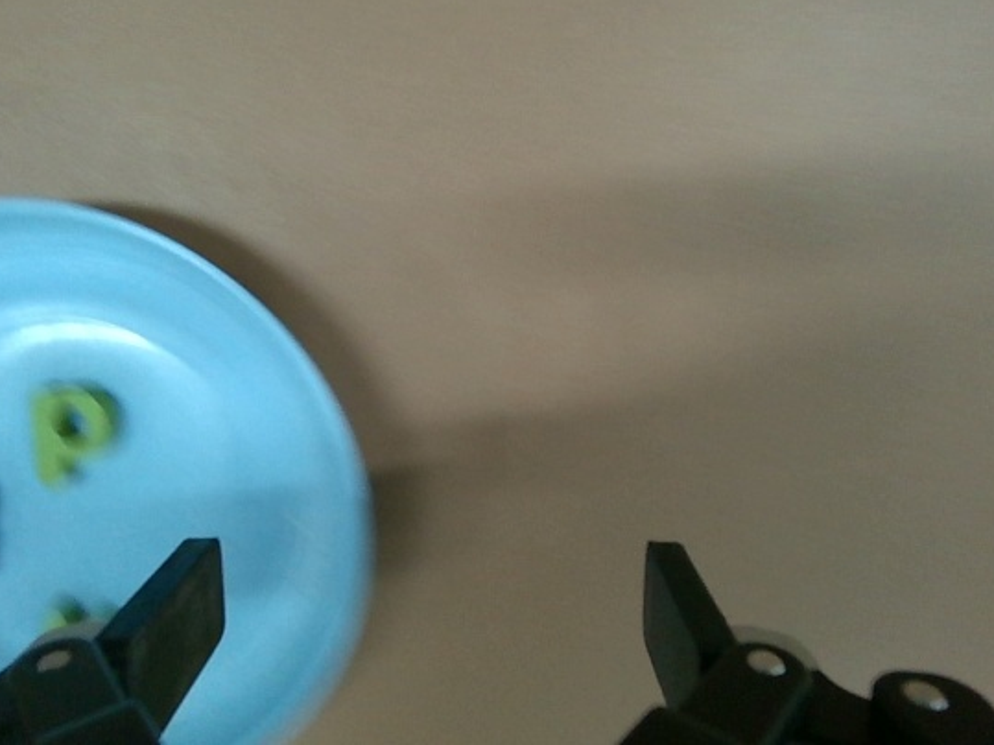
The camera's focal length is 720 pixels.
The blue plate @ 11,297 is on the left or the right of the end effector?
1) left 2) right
1) left
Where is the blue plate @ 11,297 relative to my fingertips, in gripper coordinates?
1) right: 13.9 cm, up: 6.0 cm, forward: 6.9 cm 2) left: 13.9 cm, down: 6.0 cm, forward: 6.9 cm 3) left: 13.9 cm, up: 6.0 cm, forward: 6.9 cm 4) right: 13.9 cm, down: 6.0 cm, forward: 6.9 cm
3) left: 13.9 cm, up: 6.0 cm, forward: 6.9 cm
